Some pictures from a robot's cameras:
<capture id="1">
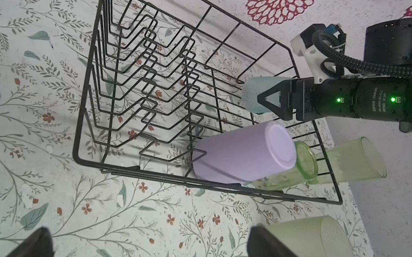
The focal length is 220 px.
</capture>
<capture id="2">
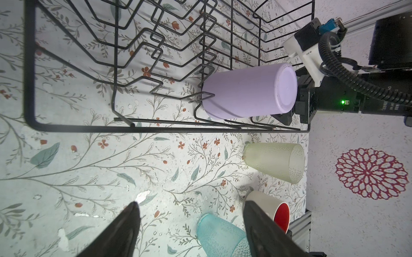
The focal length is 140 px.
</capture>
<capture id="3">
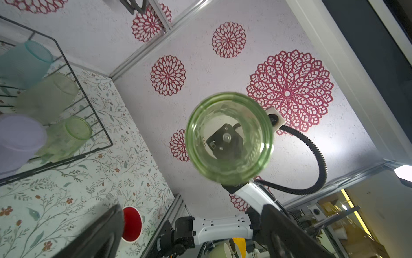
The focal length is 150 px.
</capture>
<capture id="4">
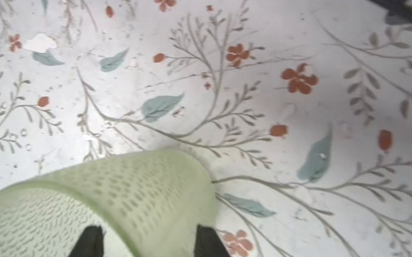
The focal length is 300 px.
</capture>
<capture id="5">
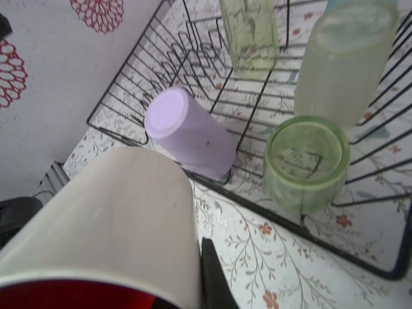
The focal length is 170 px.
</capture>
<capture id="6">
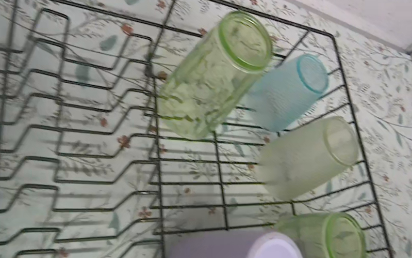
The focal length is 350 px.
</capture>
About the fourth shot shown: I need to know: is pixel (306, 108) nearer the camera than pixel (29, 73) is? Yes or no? yes
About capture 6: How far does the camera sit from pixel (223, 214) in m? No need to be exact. 0.44m
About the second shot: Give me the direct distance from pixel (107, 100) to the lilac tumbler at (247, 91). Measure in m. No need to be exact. 0.20m
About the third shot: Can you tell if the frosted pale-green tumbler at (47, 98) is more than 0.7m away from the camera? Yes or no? no
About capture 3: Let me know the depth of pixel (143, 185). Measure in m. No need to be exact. 0.61m
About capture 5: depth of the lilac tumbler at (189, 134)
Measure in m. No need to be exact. 0.18m
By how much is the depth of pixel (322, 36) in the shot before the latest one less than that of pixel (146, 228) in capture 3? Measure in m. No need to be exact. 0.36m
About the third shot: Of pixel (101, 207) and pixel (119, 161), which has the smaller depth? pixel (101, 207)
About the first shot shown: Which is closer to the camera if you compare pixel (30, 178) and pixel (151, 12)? pixel (30, 178)
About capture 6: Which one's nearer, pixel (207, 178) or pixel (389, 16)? pixel (207, 178)
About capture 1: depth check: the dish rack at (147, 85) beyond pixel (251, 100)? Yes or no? no
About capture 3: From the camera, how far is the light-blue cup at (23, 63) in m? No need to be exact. 0.30m
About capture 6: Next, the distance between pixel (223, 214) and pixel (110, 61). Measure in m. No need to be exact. 0.23m
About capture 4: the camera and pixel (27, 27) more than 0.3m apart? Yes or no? no
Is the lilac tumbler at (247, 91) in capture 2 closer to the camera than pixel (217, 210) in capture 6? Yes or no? yes
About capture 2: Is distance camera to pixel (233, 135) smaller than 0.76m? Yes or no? yes
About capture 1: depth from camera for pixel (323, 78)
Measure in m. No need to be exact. 0.41m
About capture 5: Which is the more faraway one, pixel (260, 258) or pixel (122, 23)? pixel (122, 23)
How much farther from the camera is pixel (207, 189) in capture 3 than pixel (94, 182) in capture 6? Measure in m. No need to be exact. 0.44m
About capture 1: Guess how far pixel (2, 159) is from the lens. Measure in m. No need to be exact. 0.21m
